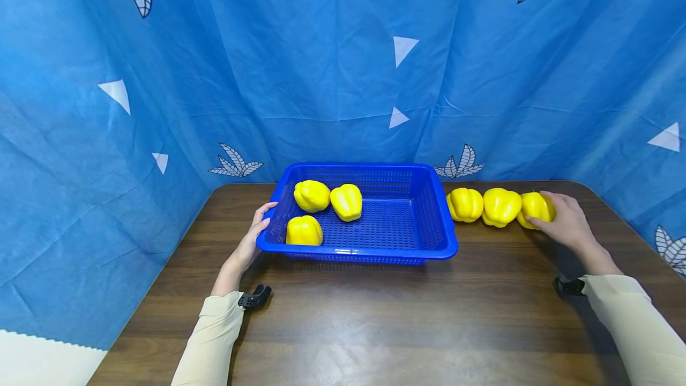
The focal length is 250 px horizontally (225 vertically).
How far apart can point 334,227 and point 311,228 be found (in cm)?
9.8

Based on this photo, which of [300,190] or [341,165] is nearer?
[300,190]

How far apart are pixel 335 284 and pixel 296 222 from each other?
0.500ft

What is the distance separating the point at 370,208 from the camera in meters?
0.602

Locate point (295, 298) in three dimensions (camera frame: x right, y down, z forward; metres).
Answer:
(-0.091, 0.218, 0.459)

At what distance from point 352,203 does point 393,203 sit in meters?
0.125

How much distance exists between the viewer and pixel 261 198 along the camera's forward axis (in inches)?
25.66

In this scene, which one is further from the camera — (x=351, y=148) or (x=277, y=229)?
(x=351, y=148)

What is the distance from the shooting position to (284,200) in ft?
1.740

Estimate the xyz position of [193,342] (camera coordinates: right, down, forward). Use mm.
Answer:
(-216, 238, 354)

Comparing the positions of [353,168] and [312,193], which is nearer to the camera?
[312,193]

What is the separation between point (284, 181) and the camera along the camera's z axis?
54.5 centimetres

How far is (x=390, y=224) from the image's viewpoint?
22.26 inches

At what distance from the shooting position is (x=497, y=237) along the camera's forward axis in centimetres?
53.4

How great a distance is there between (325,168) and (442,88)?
12.69 inches

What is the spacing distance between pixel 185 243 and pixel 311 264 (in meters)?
0.305

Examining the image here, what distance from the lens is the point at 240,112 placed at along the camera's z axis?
0.545m

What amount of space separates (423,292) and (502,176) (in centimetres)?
43.0

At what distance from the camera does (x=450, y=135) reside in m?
0.553

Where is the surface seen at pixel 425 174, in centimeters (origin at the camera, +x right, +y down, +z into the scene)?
(18.4, -4.7, 55.5)

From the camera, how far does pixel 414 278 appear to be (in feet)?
1.558
